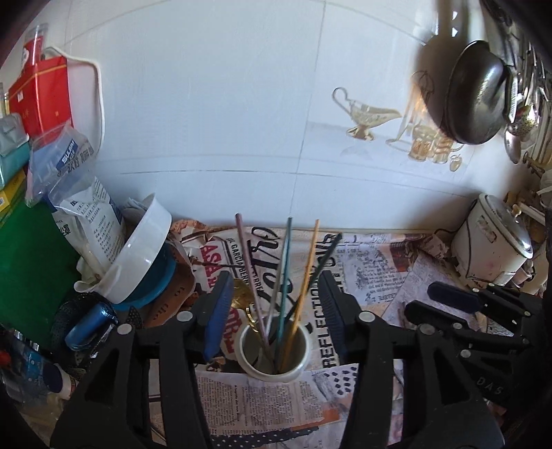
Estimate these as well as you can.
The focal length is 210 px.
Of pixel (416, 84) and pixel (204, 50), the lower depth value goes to pixel (204, 50).
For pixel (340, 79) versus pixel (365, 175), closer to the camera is pixel (340, 79).
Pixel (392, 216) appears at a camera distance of 45.0 cm.
